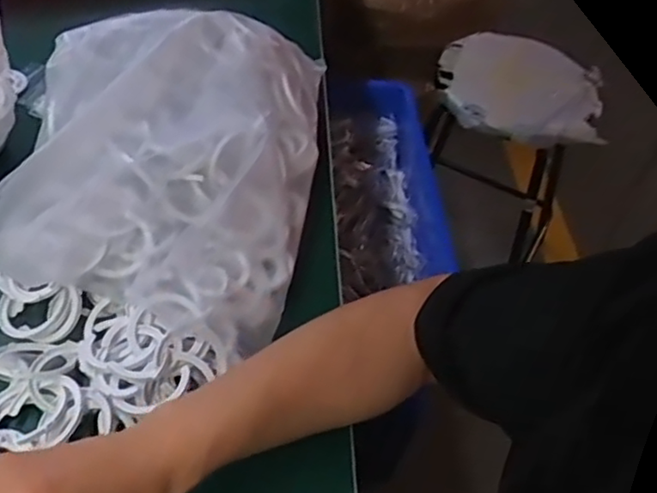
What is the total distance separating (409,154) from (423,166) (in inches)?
1.31

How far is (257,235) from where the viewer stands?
19.55 inches

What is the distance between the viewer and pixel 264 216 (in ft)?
1.657

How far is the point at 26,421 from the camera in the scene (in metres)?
0.418

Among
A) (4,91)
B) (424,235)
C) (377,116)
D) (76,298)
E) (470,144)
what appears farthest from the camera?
(470,144)

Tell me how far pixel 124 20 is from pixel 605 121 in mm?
763

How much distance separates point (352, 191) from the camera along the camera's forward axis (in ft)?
3.329

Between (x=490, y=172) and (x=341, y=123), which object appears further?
(x=490, y=172)

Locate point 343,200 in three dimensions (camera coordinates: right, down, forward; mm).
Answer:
(23, -73, 1025)

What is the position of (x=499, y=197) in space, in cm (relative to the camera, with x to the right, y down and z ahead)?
(35.9, -10.4, 135.6)

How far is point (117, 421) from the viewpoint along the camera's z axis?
0.416m

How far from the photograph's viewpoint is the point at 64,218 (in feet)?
1.516

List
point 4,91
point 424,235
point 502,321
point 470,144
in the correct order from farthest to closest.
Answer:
point 470,144 > point 424,235 > point 4,91 > point 502,321

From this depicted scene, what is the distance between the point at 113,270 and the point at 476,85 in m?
0.720

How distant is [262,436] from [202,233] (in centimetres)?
17.1

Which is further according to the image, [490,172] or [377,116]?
[490,172]

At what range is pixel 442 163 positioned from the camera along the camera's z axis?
57.58 inches

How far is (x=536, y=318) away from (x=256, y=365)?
0.546 feet

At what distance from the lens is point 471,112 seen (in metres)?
1.018

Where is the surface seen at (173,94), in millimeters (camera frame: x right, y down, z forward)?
(-128, -125, 532)

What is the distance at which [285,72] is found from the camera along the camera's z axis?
57.1 centimetres

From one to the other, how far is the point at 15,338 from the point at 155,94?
0.218m

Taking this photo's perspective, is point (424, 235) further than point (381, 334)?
Yes
